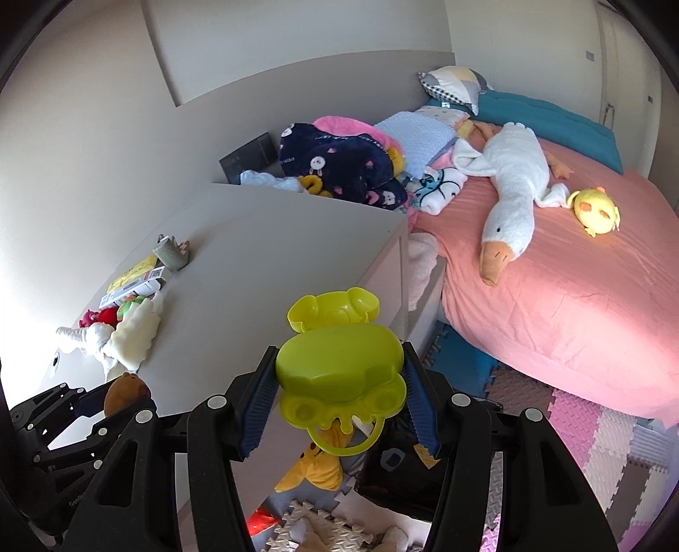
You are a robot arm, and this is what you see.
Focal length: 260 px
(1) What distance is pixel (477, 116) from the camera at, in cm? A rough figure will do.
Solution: About 117 centimeters from the camera.
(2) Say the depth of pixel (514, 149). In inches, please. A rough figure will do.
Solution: About 26 inches from the camera.
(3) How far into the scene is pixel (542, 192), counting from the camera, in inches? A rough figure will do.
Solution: It's roughly 25 inches from the lens.
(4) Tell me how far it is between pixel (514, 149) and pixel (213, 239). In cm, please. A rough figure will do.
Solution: Approximately 93 centimeters.
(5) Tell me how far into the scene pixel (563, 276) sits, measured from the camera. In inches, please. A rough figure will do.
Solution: Maybe 20 inches.
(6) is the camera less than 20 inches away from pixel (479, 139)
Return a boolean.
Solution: false
